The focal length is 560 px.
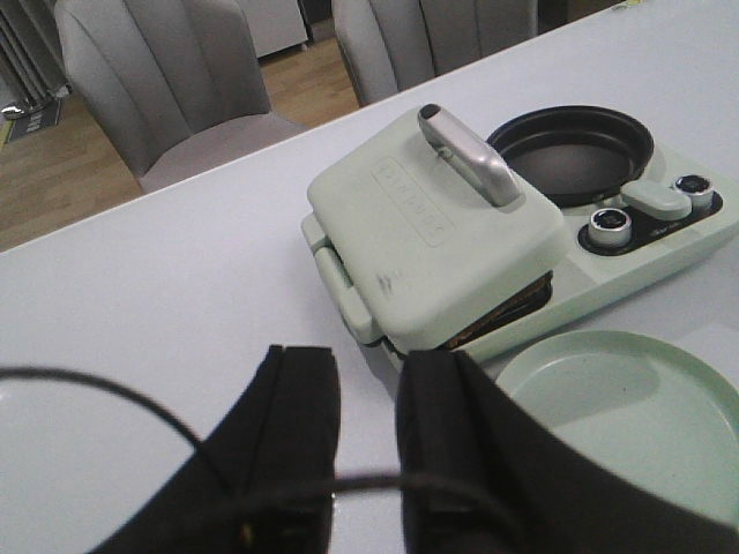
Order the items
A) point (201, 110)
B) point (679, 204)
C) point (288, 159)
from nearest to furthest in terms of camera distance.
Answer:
point (679, 204) < point (288, 159) < point (201, 110)

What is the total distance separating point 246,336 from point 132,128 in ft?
3.712

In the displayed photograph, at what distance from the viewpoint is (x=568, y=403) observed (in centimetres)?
44.6

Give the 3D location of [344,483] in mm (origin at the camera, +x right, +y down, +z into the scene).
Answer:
(-3, 31, 77)

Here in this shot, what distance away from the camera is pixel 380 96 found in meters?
1.318

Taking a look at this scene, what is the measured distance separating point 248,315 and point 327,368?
52.8cm

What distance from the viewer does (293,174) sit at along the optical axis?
31.92 inches

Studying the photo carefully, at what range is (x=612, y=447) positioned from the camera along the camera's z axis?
1.357 ft

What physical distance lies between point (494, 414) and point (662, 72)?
0.857m

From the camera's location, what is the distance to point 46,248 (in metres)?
0.808

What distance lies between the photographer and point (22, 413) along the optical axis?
57.8 centimetres

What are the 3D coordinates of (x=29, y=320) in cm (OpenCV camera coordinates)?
(-41.4, 8.4, 69.4)

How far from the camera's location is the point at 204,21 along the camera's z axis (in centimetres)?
153.2

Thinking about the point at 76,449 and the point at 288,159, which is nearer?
the point at 76,449

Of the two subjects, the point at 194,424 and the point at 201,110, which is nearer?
the point at 194,424

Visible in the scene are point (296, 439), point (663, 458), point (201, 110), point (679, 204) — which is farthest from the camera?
point (201, 110)

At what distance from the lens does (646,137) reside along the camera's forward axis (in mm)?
566

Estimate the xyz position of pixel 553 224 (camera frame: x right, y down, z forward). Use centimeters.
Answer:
(13.4, -2.0, 41.4)

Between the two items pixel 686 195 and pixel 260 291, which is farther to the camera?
pixel 260 291

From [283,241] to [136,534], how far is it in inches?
25.33

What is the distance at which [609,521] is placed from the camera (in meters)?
0.061

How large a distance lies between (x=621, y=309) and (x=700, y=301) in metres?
0.064

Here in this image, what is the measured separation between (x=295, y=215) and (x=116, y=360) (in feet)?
0.887
